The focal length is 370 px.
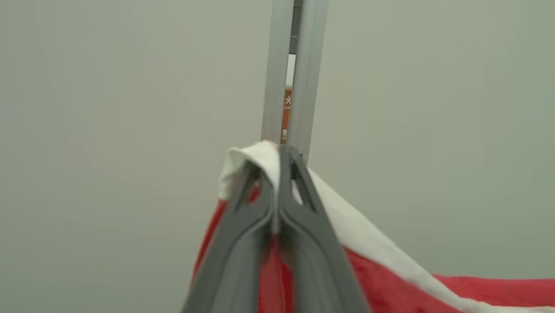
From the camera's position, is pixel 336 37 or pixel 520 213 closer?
pixel 336 37

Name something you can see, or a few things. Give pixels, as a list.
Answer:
- white band (384,239)

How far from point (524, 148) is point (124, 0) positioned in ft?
2.475

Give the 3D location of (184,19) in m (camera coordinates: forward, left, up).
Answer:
(0.484, 0.126, 0.186)

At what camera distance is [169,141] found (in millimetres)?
516

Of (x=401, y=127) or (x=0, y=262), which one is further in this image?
(x=401, y=127)

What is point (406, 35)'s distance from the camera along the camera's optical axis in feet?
1.936

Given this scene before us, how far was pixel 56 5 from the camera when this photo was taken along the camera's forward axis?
1.422 ft

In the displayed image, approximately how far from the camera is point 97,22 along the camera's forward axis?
452 mm

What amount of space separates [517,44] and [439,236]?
379 mm

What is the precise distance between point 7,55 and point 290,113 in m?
0.385

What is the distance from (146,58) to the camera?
18.94 inches

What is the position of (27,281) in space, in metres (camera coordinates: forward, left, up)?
(0.499, 0.349, -0.174)

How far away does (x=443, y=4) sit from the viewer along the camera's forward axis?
0.596 meters

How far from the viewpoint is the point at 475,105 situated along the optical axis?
0.665 meters

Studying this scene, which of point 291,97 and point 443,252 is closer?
point 291,97

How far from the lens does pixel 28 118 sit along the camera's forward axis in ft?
1.490

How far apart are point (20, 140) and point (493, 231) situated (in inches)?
32.78
